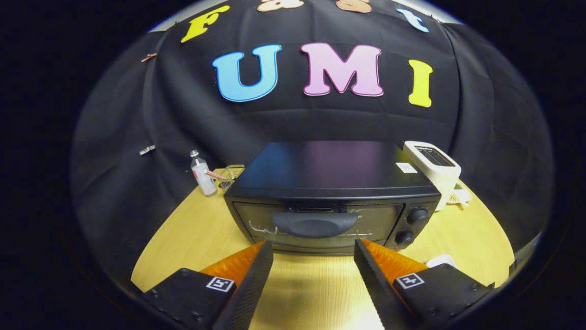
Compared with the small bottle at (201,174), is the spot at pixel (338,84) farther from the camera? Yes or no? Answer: yes
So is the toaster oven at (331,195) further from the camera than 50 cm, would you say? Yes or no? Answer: no
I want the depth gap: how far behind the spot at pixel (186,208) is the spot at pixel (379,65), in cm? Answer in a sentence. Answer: The camera's distance to the spot at pixel (379,65) is greater than its distance to the spot at pixel (186,208) by 9.6 cm.
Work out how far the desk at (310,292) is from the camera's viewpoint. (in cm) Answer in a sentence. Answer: The distance from the camera to the desk at (310,292) is 20.7 cm.
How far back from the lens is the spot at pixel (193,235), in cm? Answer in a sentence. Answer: The z-distance from the camera to the spot at pixel (193,235) is 36.2 cm.
